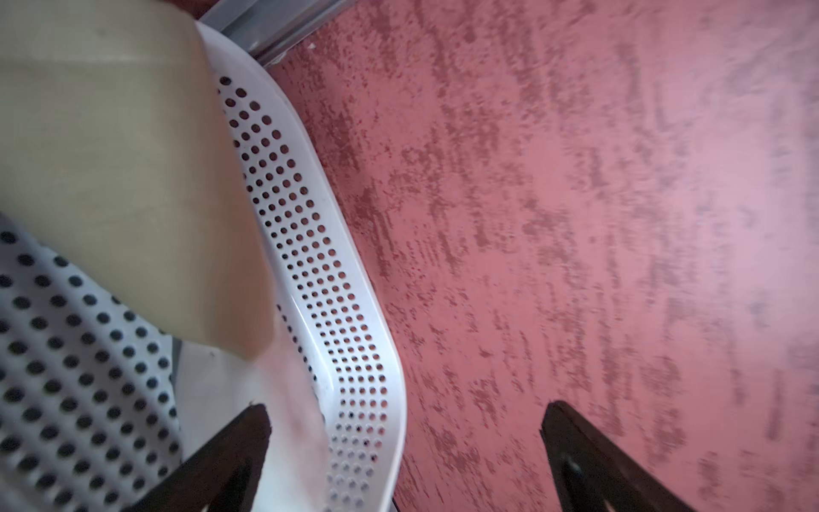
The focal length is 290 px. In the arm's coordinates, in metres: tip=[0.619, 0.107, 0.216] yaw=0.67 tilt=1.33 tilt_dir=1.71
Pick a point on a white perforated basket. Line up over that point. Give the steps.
White perforated basket: pixel (331, 310)
Where the gripper would land: (111, 422)
Gap right in the picture ≈ 0.127 m
Gap up in the picture ≈ 0.097 m
Picture right, in the arm's axes = (cos(yaw), sin(yaw)) = (cos(0.67), sin(0.67)) = (0.784, 0.621)
Picture up, in the arm's axes = (-sin(yaw), cos(yaw)) = (-0.621, 0.784)
Move = gap right × picture right + gap up × picture up = 0.127 × (0.784, 0.621) + 0.097 × (-0.621, 0.784) = (0.039, 0.155) m
Goal = tip + move = (0.619, 0.107) + (0.039, 0.155) = (0.658, 0.262) m
Distance to move = √(0.039² + 0.155²) = 0.160 m
Lined up before moving (within 0.02 m)? 0.160 ≥ 0.02, so no
